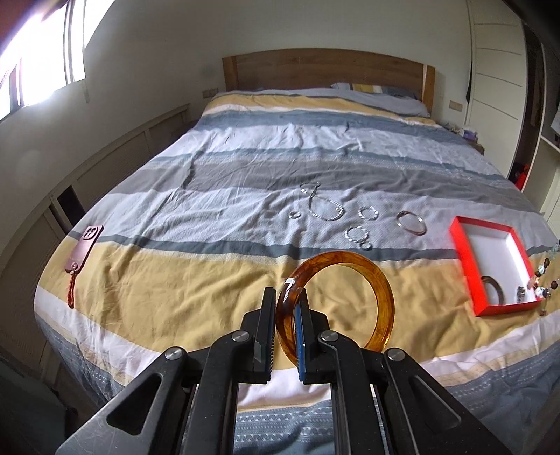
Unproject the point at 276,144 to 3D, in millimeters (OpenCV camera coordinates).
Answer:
(-29, -330, 710)

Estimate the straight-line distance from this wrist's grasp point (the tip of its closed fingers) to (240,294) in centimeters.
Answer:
17.9

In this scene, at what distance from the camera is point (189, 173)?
0.58 m

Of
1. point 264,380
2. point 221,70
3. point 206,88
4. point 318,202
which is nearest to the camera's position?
point 264,380

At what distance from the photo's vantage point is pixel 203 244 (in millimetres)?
363

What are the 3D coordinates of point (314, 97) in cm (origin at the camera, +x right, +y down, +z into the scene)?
(20.2, -97.4, 125.1)

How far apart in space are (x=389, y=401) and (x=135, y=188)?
2.456 feet

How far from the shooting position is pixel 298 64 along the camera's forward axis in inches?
53.48

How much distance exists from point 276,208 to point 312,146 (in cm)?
37.0

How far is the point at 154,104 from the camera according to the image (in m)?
1.27

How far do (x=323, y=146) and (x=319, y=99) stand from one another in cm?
85.6

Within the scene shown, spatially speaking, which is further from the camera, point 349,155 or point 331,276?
point 349,155

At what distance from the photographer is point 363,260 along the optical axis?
4.95 inches

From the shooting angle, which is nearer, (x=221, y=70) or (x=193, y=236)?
(x=193, y=236)

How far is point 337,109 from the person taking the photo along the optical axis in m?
1.15

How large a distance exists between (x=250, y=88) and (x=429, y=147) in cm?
154.2

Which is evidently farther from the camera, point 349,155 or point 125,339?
point 349,155

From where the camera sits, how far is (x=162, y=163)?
2.212 ft

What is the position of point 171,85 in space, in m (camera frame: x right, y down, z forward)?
(-1.024, -1.384, 1.383)

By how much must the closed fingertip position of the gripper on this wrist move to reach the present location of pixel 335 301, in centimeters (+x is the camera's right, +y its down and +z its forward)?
(6.8, 4.9, 14.4)

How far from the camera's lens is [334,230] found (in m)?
0.38

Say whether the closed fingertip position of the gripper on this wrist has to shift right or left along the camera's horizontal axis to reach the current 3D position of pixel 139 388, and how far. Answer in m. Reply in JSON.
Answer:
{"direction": "left", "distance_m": 0.044}

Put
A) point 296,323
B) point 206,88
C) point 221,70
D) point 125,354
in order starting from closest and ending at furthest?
point 296,323 < point 125,354 < point 221,70 < point 206,88

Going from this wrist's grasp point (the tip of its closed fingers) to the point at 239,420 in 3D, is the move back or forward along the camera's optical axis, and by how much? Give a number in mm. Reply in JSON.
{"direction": "forward", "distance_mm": 36}

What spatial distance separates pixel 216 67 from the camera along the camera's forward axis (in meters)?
1.44

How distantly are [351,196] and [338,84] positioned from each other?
152.9 cm

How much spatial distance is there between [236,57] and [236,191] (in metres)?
1.73
